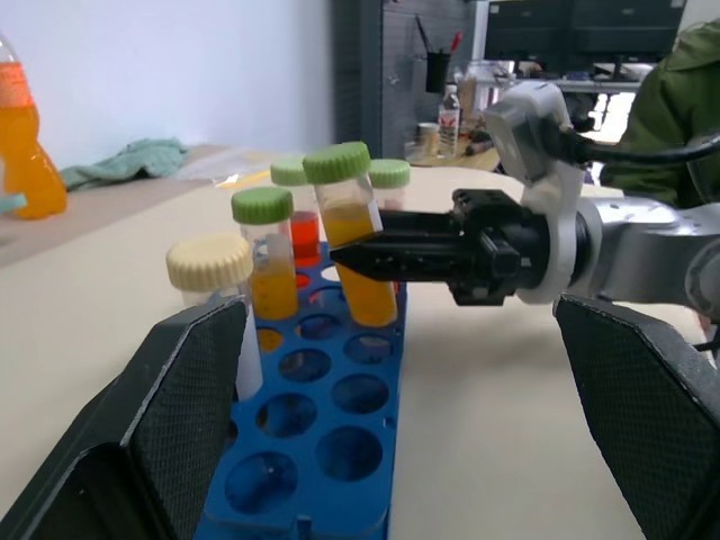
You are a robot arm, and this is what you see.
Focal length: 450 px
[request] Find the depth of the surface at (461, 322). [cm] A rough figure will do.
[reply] Roughly 34 centimeters from the viewpoint.
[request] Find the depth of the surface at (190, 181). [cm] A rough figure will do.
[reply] Roughly 69 centimeters from the viewpoint.
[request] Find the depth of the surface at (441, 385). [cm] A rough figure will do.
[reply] Roughly 28 centimeters from the viewpoint.
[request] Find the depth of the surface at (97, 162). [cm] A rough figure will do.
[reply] Roughly 70 centimeters from the viewpoint.
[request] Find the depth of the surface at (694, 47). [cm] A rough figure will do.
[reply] Roughly 86 centimeters from the viewpoint.
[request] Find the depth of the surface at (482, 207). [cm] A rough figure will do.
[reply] Roughly 23 centimeters from the viewpoint.
